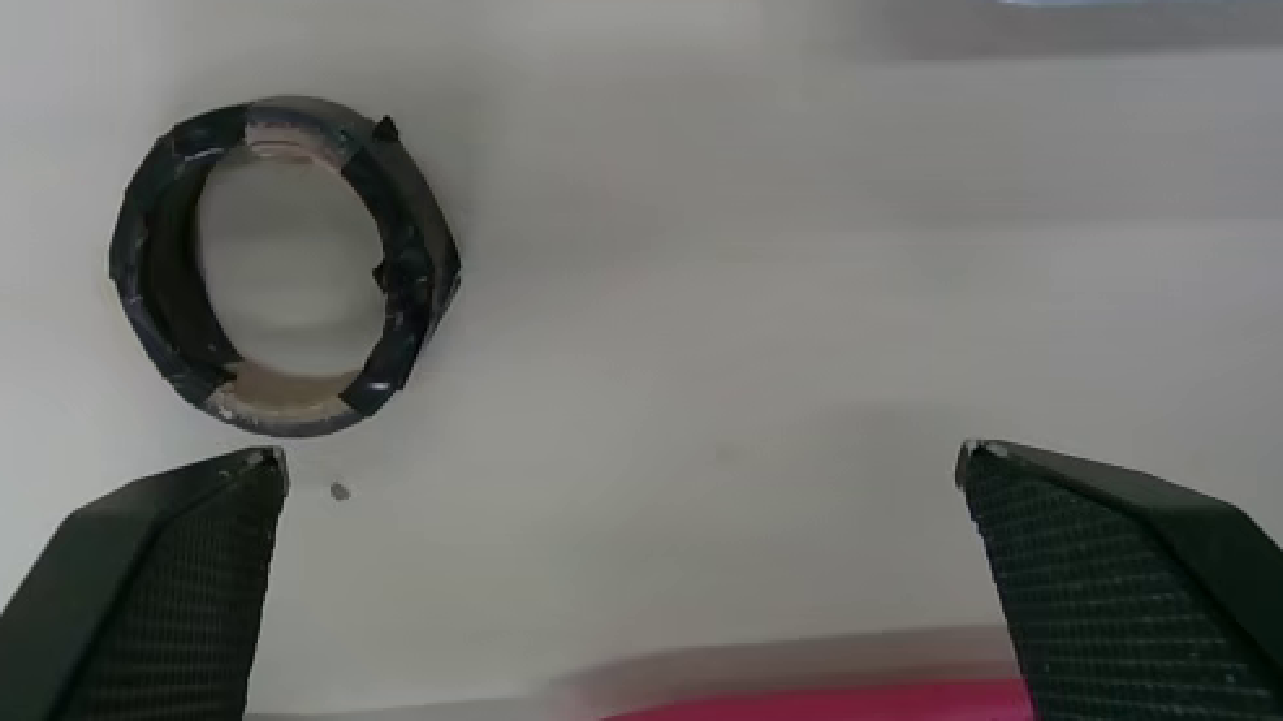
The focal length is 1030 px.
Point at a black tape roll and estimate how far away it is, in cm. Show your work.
Location: (240, 391)
Endpoints: (208, 112), (361, 417)
Apparent size = √((361 − 208)² + (417 − 112)²) = 341 px
True size ≈ 4.3 cm
Depth = focal length × true size ÷ apparent size = 1030 × 4.3 ÷ 341 = 13.0 cm
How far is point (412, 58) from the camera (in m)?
0.133
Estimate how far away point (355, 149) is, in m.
0.124
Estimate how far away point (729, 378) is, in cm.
14.1
